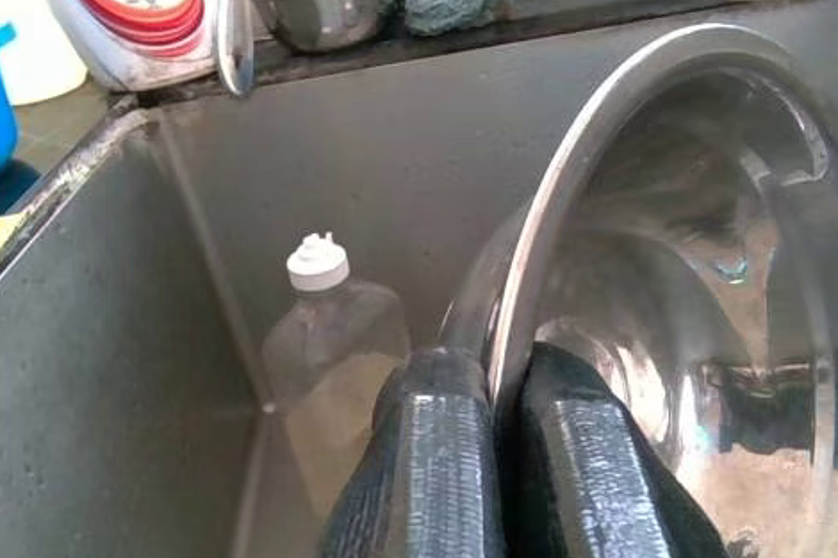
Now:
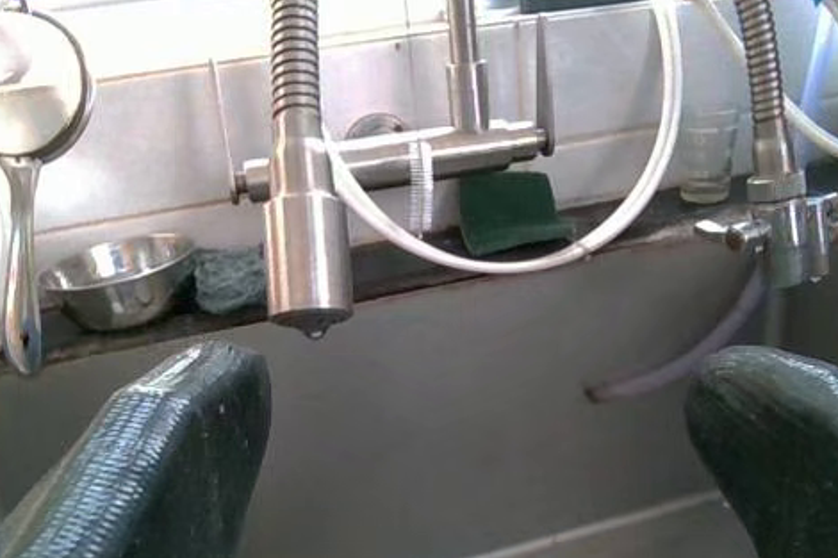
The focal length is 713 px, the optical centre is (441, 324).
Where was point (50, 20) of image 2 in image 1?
out of view
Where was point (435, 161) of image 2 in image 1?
out of view
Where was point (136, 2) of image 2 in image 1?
out of view
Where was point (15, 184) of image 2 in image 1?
out of view
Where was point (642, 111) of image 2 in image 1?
out of view
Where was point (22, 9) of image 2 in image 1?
out of view
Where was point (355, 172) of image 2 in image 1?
out of view
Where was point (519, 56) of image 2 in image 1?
out of view
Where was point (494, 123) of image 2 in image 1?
out of view
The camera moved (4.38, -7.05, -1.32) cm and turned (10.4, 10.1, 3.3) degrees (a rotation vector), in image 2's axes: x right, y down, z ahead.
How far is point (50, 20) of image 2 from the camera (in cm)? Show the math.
Match in image 1: out of view, so can't triangulate
Depth ≈ 36.1 cm
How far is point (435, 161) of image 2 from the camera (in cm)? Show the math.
Match in image 1: out of view, so can't triangulate
Depth ≈ 39.3 cm
